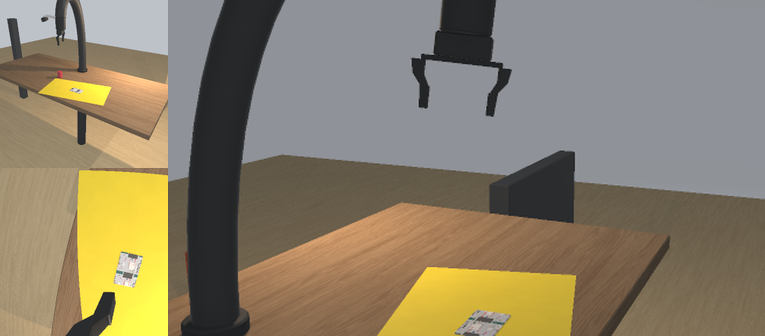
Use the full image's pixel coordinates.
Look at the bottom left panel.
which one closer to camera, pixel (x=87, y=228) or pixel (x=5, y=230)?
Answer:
Pixel (x=87, y=228) is closer.
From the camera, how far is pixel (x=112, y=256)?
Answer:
Roughly 466 millimetres from the viewpoint.
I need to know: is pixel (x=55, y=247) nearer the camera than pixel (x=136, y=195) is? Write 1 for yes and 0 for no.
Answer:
0
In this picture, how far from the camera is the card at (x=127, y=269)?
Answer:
Depth: 468 millimetres.
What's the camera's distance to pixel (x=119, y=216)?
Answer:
Around 434 millimetres.
